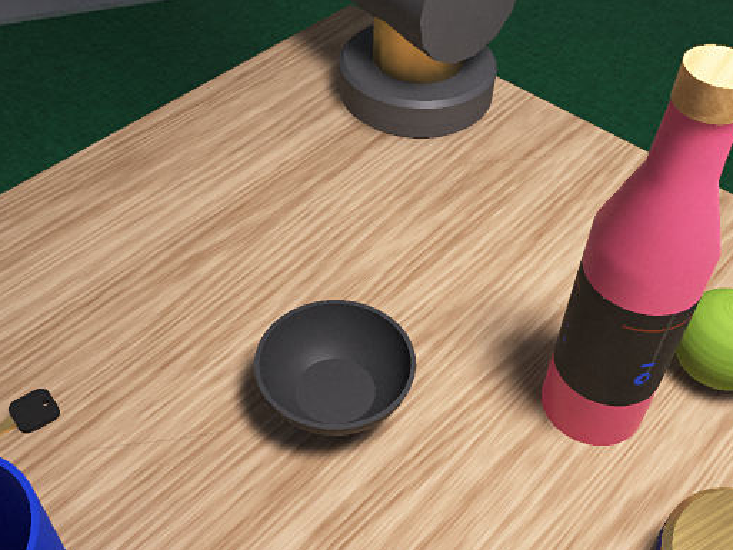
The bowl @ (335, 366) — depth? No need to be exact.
51 cm.
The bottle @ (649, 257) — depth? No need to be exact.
38 cm.
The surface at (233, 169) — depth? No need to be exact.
64 cm.
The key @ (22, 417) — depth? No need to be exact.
48 cm.
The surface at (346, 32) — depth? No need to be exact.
78 cm.
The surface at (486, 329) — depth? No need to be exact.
54 cm.
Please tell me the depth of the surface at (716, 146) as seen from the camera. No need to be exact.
35 cm.
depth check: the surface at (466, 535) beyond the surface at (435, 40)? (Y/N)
N.
